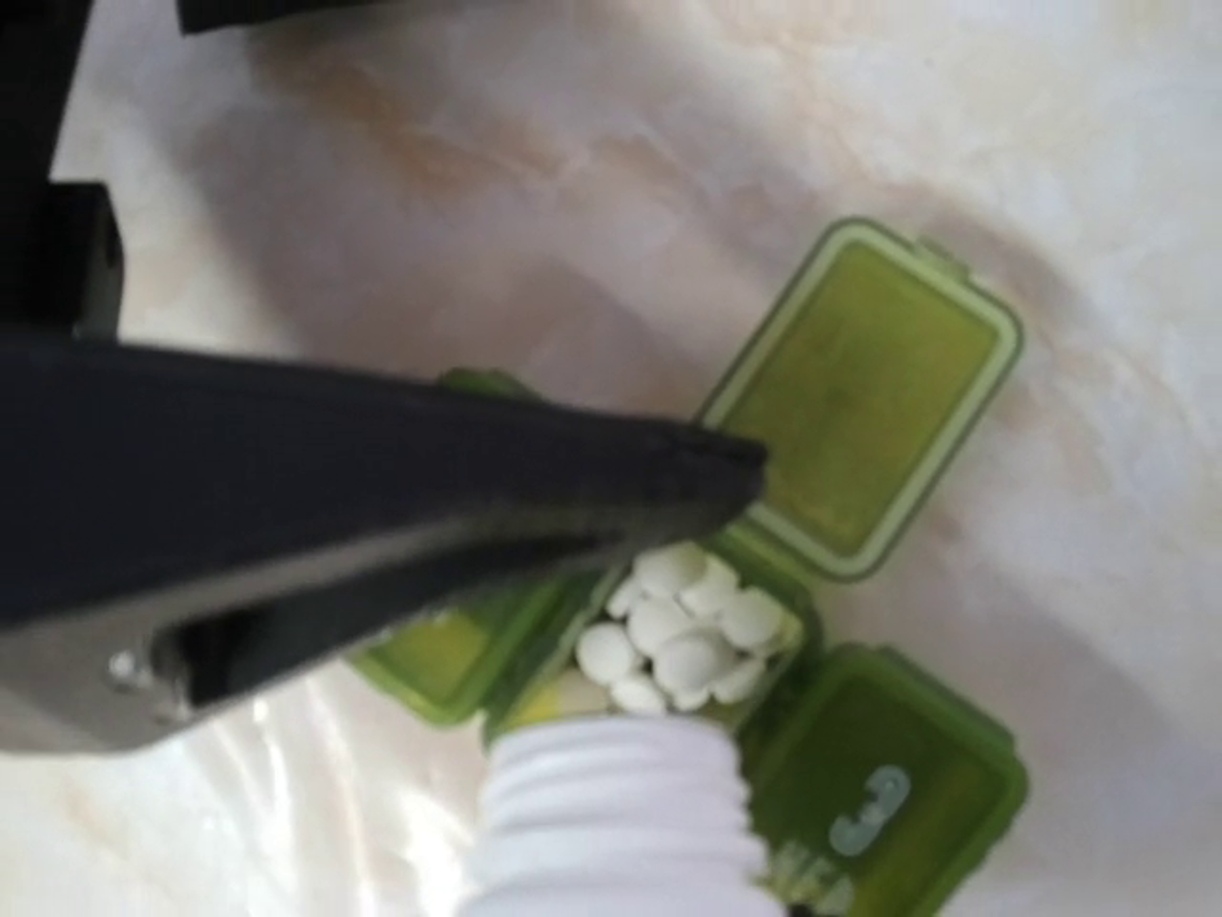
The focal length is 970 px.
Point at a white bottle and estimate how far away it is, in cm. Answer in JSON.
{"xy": [613, 812], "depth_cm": 8.2}
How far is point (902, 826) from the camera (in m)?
0.10
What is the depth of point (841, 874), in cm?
10.6
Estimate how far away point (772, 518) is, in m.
0.12
